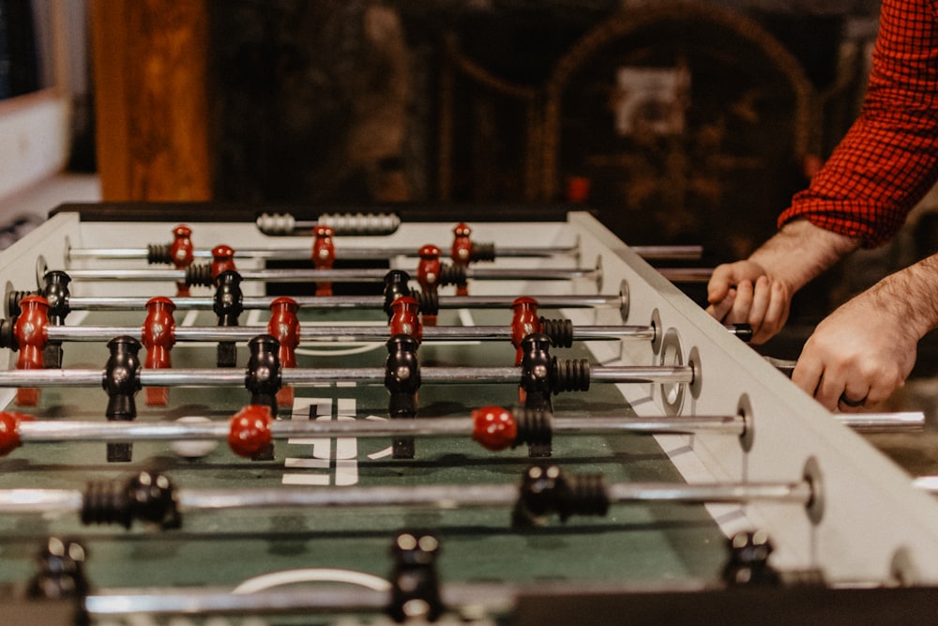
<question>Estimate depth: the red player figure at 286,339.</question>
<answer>About 1365 mm.</answer>
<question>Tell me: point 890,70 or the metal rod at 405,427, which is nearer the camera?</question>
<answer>The metal rod at 405,427 is closest.</answer>
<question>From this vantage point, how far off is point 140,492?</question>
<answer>1031 mm, roughly.</answer>
